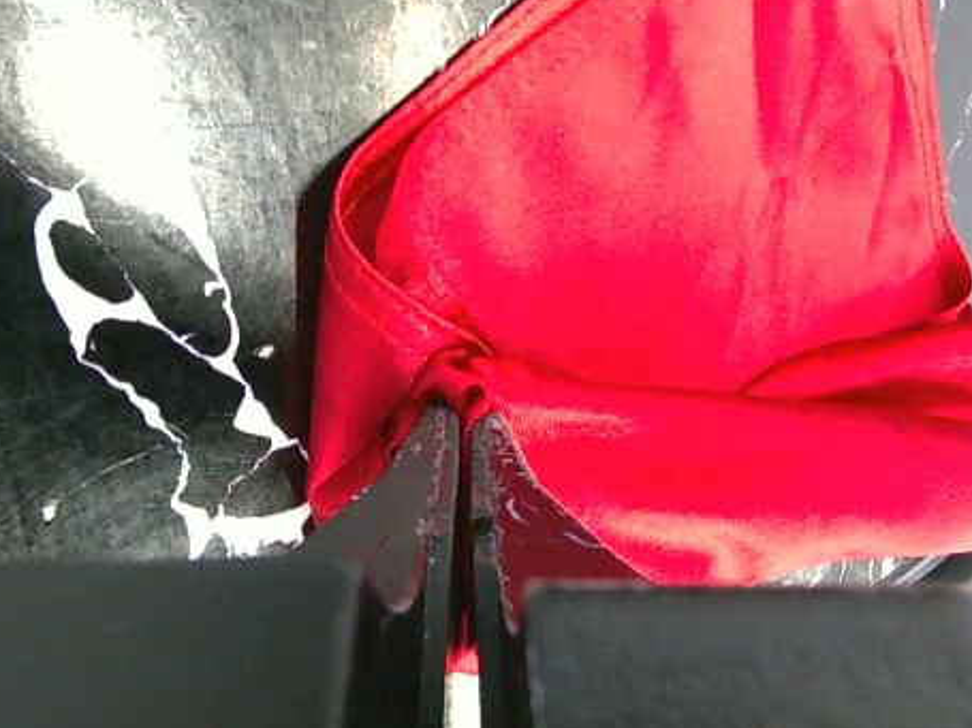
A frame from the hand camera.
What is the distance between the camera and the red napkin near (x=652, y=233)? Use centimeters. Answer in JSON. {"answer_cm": 18.1}
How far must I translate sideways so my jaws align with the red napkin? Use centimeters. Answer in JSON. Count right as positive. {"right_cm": 3.9}
